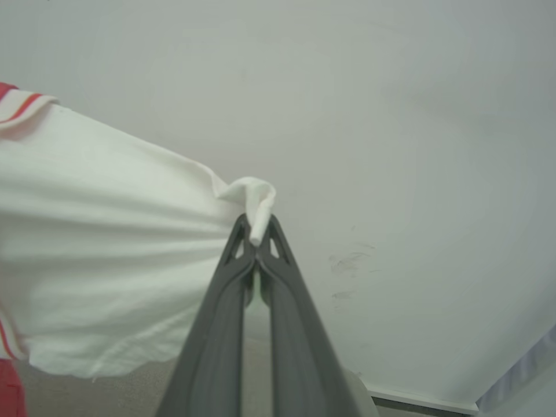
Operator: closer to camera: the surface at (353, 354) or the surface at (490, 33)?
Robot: The surface at (490, 33)
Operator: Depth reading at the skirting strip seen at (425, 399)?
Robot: About 86.8 centimeters
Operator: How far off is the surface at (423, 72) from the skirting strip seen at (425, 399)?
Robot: About 91.4 centimeters
